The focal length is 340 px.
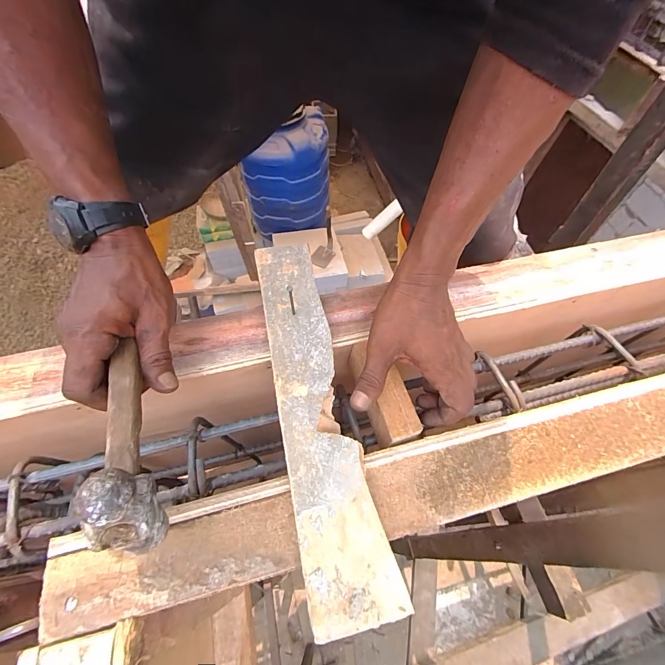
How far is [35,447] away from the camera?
1.189ft

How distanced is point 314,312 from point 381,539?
204 millimetres

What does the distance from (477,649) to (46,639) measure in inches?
59.75

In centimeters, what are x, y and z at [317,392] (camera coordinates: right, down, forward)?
(-1.4, 5.4, 30.1)

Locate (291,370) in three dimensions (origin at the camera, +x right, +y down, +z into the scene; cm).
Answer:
(-3.8, 3.6, 31.1)

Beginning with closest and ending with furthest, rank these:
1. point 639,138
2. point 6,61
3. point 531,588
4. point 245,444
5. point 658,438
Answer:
point 6,61 → point 658,438 → point 245,444 → point 639,138 → point 531,588

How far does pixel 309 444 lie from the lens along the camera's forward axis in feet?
0.919

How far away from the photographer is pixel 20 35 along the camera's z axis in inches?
8.20

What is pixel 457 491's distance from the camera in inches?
11.18

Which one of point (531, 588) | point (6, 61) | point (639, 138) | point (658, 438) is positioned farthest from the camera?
point (531, 588)

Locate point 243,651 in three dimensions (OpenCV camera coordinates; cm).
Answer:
(-13.2, 47.5, 49.9)

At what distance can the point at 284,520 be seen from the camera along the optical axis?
0.269 meters

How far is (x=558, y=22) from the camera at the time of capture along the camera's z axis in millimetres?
197

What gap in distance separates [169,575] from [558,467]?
1.082 ft

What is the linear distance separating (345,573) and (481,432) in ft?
0.547

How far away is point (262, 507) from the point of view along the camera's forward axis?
274mm

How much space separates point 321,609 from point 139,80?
0.518 metres

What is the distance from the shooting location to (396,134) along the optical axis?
0.399 metres

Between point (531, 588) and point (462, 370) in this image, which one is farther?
point (531, 588)

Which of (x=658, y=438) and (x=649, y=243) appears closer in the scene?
(x=658, y=438)

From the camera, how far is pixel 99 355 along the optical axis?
237mm

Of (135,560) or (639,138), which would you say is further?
(639,138)

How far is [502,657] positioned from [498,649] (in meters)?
0.022
